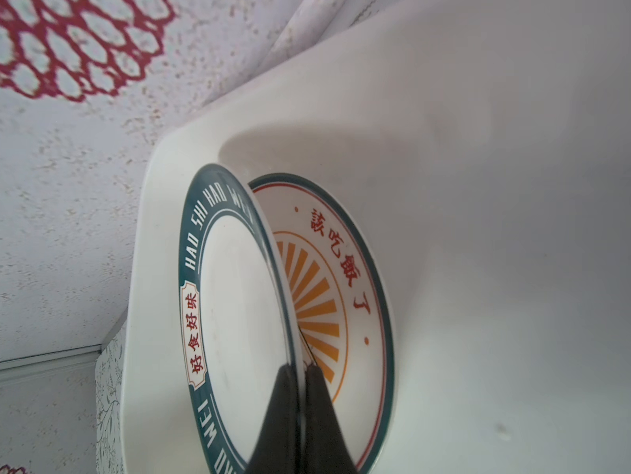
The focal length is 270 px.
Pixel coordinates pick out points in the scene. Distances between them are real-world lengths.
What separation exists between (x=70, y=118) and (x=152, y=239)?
0.373 ft

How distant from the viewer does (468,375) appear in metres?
0.118

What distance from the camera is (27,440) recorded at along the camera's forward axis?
517 mm

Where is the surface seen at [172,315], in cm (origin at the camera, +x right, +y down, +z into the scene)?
(-12.8, 6.5, 23.1)

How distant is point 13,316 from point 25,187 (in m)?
0.315

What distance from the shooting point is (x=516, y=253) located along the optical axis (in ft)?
0.360

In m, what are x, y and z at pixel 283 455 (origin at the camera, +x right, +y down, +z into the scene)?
(-0.008, 0.046, 0.060)

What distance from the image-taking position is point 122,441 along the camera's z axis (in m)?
0.201

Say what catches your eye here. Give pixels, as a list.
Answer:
- plate (237, 295)

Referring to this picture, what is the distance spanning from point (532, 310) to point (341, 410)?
3.78 inches

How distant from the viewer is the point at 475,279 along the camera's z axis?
0.118m

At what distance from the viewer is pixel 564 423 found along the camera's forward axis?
0.099 m

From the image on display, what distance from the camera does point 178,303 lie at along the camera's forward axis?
0.231 metres

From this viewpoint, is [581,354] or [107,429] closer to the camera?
[581,354]

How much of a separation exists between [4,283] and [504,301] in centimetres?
54.3

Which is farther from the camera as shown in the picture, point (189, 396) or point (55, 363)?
point (55, 363)

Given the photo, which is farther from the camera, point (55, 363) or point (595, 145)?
point (55, 363)

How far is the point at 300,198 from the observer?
0.157 metres
